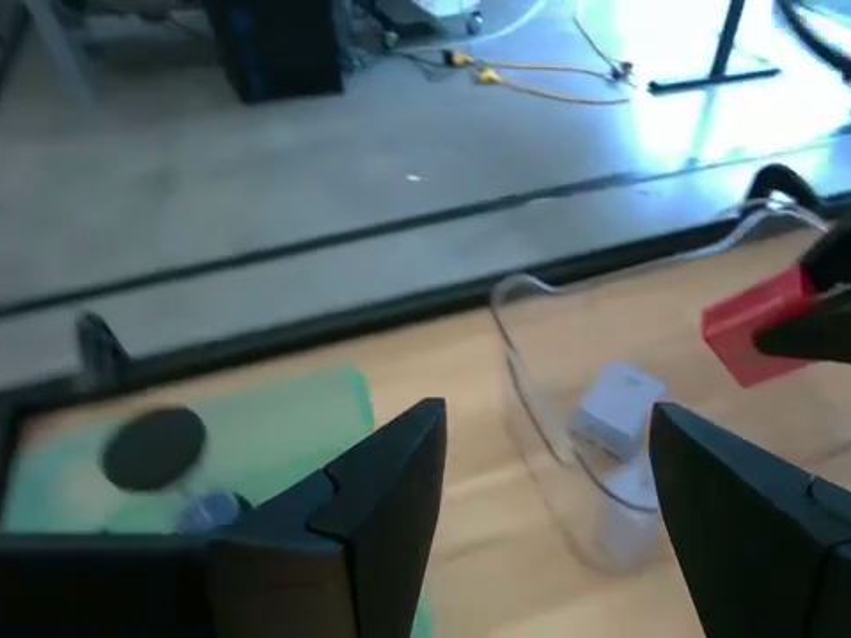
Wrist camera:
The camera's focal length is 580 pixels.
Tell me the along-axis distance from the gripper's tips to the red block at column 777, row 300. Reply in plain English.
The approach-axis offset between the TCP and the red block at column 777, row 300 is 0.174 meters.
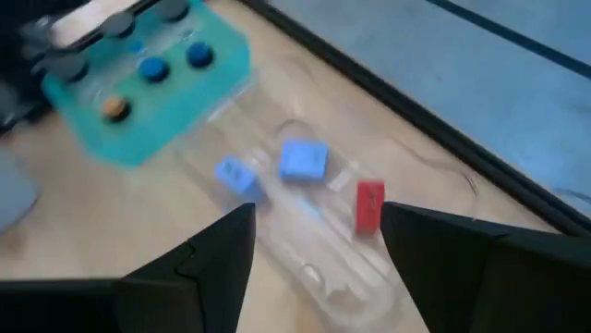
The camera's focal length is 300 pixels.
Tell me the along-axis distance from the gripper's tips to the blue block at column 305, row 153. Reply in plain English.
The approach-axis offset between the TCP and the blue block at column 305, row 153 is 0.250 meters.
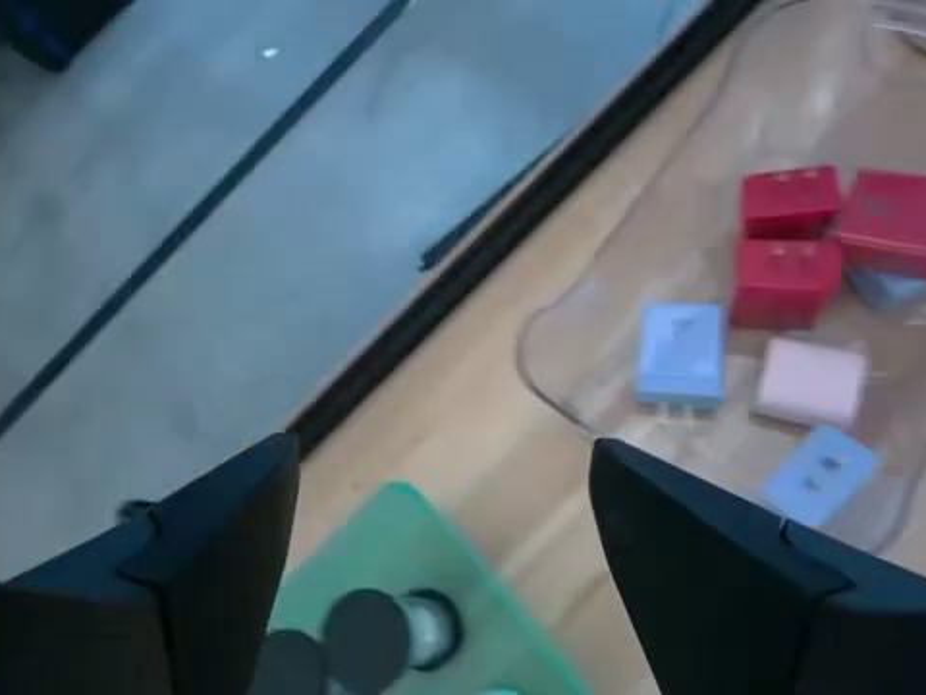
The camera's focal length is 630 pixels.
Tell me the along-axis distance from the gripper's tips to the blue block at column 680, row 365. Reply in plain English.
The approach-axis offset between the TCP and the blue block at column 680, row 365 is 0.231 meters.
